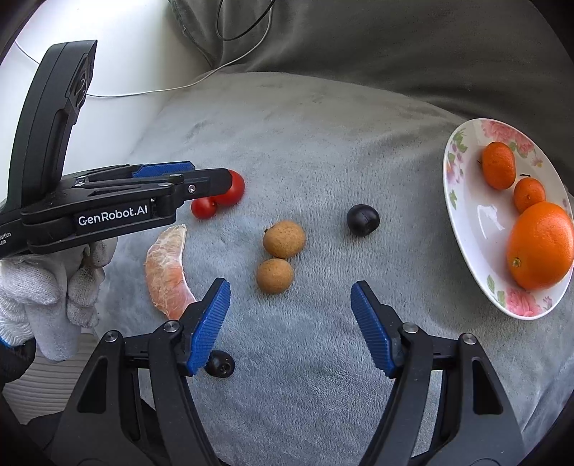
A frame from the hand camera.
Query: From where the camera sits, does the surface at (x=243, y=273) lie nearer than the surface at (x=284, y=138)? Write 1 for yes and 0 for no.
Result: 1
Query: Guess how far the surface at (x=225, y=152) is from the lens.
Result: 22.5cm, roughly.
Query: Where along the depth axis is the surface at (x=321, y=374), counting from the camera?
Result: About 12.5cm.
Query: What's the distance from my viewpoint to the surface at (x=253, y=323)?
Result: 15.2cm or so.
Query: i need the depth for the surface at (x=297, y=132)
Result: The depth is 20.7cm.
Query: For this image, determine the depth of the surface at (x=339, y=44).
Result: It's 19.8cm away.
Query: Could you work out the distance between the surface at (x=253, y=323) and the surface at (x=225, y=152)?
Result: About 17.5cm apart.
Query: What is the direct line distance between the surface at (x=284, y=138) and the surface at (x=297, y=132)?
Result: roughly 1.4cm
